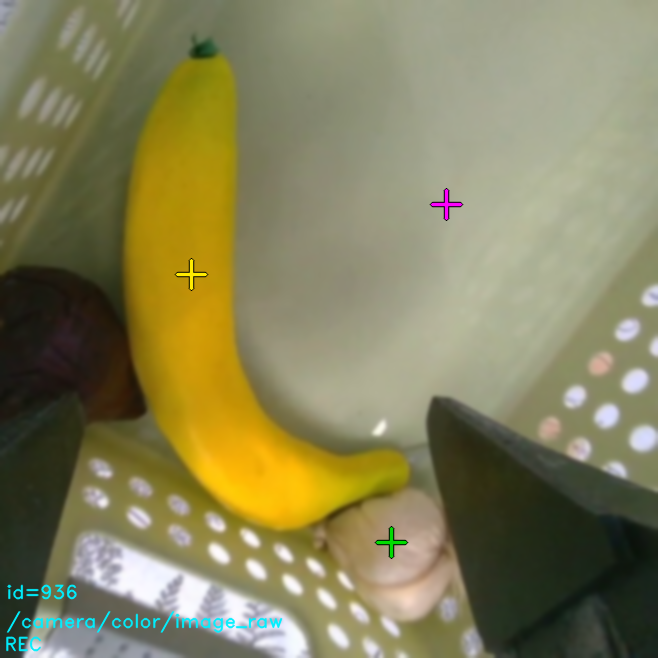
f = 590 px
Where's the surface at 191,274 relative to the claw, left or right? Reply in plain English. Looks like left.
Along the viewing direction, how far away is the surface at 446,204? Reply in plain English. 20.5 cm from the camera.
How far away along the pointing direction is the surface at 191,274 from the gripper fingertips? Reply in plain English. The surface at 191,274 is 3.6 cm ahead.
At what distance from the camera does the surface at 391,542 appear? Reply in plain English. The depth is 19.8 cm.
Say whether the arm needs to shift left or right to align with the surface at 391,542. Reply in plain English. I'd say right.
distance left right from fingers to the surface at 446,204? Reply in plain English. Should be 6.7 cm right.
